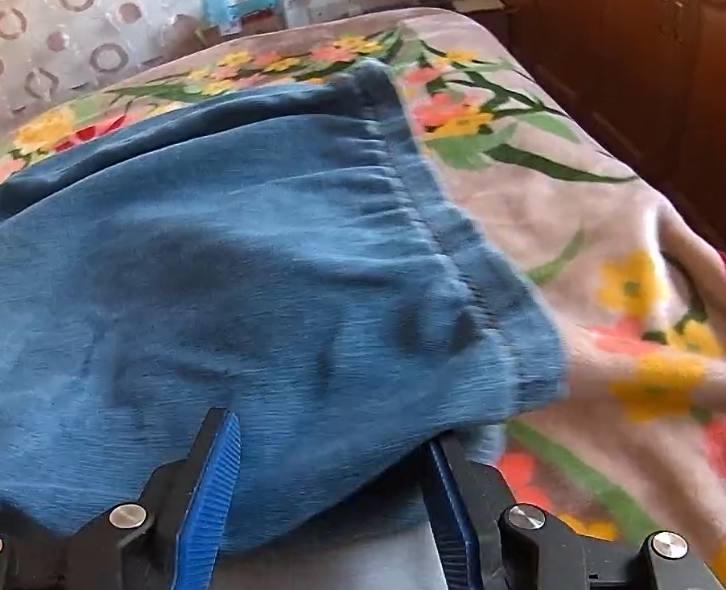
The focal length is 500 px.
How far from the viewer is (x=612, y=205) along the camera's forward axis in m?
0.534

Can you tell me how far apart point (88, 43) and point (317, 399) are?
6.734 ft

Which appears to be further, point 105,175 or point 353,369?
point 105,175

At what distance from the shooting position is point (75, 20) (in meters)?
1.518

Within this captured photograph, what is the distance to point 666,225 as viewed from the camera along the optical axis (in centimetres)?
49.0

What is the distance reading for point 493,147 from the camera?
2.161 ft

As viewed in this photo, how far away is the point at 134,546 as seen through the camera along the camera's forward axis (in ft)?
0.221

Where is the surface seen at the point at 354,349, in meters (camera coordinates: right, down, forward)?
(-0.002, 0.014, 0.130)

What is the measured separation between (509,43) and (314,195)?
74.10 inches

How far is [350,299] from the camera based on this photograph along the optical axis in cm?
13.8

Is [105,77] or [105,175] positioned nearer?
[105,175]

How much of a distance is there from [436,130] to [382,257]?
0.618 metres

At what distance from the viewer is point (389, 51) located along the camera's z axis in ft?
3.317

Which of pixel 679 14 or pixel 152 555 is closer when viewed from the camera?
pixel 152 555

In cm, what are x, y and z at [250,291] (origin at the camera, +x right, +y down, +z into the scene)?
(-3.2, -0.1, 14.6)

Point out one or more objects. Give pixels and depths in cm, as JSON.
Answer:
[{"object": "wooden cabinet", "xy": [693, 14], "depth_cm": 80.5}]

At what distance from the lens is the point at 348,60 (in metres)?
1.012

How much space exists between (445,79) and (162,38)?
136.2cm
